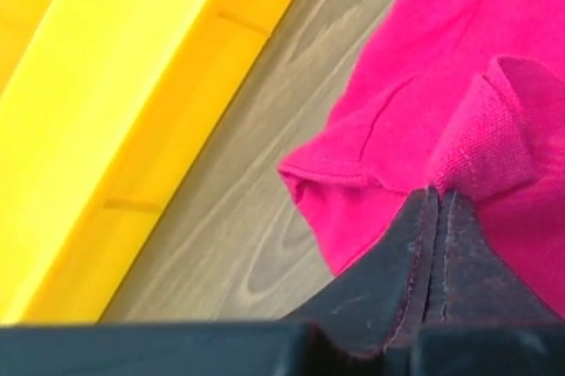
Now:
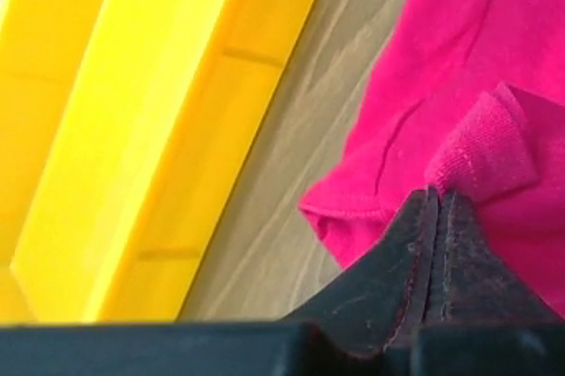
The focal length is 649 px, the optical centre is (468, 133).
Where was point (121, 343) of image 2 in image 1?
on the gripper
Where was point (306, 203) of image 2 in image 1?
[287, 165]
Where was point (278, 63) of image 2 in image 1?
[264, 32]
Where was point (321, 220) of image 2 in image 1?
[299, 183]
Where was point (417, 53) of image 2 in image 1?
[409, 33]
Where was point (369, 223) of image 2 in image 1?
[347, 188]
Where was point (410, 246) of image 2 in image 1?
on the gripper
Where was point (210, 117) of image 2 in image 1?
[194, 74]
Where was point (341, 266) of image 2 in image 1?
[311, 229]
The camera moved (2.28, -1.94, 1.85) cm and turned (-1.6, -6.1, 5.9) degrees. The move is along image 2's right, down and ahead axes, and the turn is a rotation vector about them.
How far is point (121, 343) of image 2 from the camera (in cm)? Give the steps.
In image 1: it moves with the camera, so can't triangulate
Depth by eye ≈ 3.4 cm
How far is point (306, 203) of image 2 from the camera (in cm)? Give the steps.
In image 1: (287, 165)
Lens distortion: small
Corrected for the turn = (287, 165) rotated by (1.6, 6.1, -5.9) degrees = (363, 161)
Parallax in x = 363 − 306 = 57 px
Pixels from centre = 363 − 468 = -105 px
Depth = (focal length × move right − pixels from centre × move ahead) ÷ parallax = (649 × 2.28 − (-105) × 1.85) ÷ 57 = (1479.72 − (-194.25)) ÷ 57 = 1673.97 ÷ 57 = 29.4 cm
